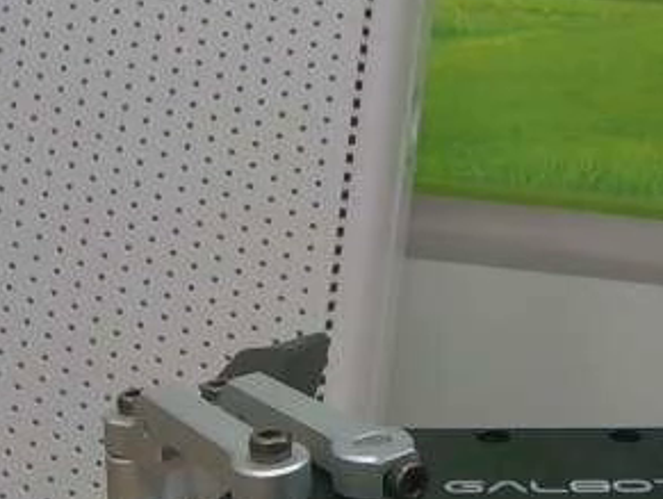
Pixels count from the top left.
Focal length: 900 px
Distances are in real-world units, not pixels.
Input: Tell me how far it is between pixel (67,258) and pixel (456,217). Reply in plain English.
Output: Estimated: 57.9 centimeters.
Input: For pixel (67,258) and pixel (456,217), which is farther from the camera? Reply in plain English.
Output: I'd go with pixel (456,217).
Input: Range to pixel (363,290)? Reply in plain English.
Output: Its depth is about 69.0 centimeters.
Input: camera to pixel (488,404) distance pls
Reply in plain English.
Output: The camera is 117.3 centimeters from pixel (488,404).
